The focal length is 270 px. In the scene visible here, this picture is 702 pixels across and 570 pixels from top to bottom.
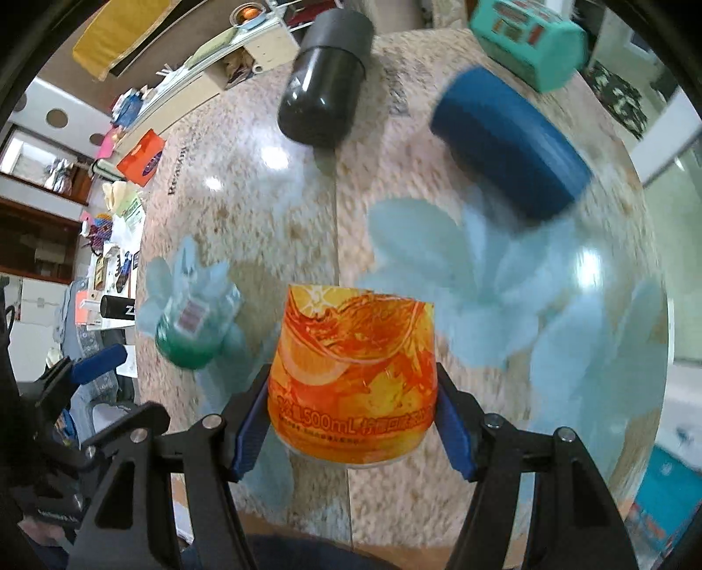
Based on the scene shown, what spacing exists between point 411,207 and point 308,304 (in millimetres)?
155

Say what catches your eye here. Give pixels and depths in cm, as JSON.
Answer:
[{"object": "orange cup", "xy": [356, 377], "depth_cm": 7.8}]

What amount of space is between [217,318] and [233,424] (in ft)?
0.533

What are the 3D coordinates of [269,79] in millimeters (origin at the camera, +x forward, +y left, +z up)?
(279, 121, 317)

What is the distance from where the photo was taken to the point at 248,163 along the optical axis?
26.2cm

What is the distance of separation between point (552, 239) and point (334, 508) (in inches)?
12.09

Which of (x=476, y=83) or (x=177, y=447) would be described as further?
(x=476, y=83)

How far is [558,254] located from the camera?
16.8 centimetres

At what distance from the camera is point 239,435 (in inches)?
2.79

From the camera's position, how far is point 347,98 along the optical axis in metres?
0.192

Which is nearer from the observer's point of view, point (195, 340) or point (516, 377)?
point (516, 377)

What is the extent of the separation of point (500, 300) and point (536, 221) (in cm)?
7.4

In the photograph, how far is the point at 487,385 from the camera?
177mm

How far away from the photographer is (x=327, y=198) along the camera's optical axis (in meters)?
0.228

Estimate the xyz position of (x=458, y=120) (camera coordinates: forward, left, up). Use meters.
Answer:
(0.143, -0.071, 0.120)

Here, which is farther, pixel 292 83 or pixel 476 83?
pixel 292 83

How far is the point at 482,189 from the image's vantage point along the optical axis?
0.622ft

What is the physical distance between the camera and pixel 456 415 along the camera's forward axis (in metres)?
0.079
